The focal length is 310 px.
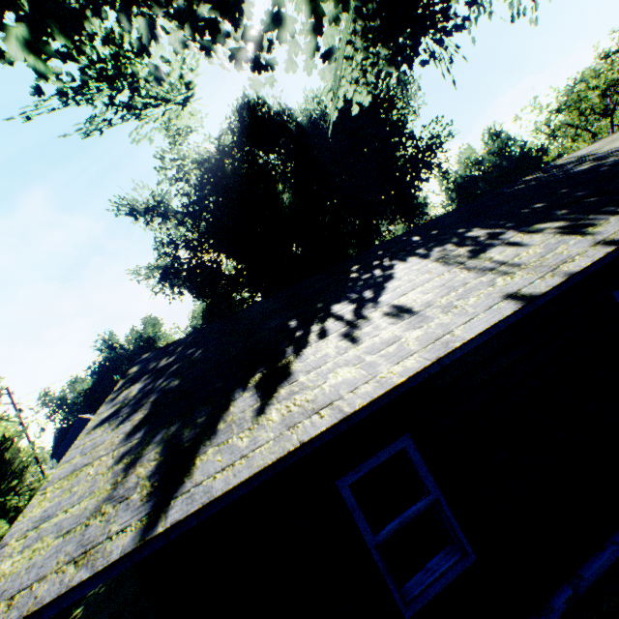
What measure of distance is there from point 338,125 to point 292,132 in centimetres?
309

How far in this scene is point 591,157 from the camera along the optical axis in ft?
31.0

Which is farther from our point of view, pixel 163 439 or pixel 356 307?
pixel 356 307

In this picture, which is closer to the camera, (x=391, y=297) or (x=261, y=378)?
(x=261, y=378)

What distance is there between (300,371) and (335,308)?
78.4 inches

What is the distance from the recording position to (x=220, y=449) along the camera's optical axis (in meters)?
2.56

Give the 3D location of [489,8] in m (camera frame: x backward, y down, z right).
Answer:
(-9.99, -9.73, 5.82)

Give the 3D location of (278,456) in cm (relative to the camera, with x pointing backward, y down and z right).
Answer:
(-218, 104, -22)

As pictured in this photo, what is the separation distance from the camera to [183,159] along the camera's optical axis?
23609 mm

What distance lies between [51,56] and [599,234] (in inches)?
265

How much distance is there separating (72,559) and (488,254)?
17.9 feet

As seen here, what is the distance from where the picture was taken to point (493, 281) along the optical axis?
3.54 metres

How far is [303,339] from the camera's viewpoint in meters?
4.28

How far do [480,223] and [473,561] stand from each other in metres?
6.07

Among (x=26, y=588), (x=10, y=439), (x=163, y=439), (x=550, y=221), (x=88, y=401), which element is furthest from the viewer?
(x=88, y=401)

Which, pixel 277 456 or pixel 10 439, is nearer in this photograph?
pixel 277 456

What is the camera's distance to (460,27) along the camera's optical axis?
24.0ft

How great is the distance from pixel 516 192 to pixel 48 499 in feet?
37.2

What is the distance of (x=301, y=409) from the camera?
2.63 meters

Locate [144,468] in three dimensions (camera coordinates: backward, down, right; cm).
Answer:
(-275, 141, -147)

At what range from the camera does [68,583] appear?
1856 millimetres

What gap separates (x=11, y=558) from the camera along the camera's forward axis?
7.56ft

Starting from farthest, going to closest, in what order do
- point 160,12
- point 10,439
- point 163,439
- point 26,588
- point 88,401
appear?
point 88,401 → point 10,439 → point 160,12 → point 163,439 → point 26,588
